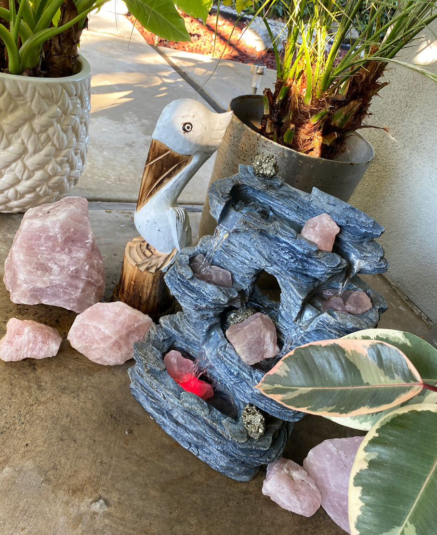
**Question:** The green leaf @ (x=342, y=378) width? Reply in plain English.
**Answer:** About 0.074 m, judging by the image.

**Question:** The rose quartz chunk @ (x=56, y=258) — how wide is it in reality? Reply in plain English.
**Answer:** My estimate is 0.149 m.

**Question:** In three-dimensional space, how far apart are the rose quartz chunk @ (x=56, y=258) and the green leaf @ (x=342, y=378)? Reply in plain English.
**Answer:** roughly 0.467 m

